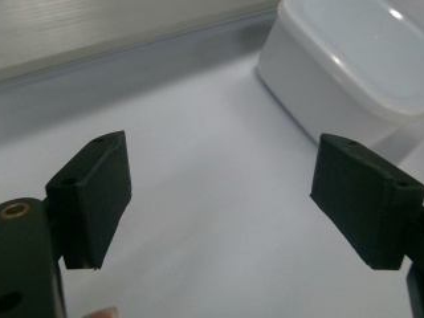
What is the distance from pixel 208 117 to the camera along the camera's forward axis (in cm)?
22.0

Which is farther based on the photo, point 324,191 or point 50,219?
point 324,191

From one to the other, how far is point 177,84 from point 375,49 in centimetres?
14.5

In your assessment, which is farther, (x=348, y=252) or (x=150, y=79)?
(x=150, y=79)

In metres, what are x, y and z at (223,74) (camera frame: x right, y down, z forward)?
(0.010, -0.072, 0.247)

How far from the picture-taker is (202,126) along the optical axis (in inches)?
8.42

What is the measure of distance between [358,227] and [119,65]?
201 millimetres

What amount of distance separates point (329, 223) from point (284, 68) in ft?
0.39

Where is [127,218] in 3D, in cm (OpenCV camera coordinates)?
(-4.9, 3.4, 16.6)

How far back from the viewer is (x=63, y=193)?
67 mm

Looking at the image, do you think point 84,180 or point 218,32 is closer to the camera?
point 84,180

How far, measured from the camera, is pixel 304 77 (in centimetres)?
21.0

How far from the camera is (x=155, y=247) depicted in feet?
0.53

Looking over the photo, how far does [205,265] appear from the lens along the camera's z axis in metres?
0.17

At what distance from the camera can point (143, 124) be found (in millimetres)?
201

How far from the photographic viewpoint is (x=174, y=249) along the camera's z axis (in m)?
0.17

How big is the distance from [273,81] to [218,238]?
5.39 inches
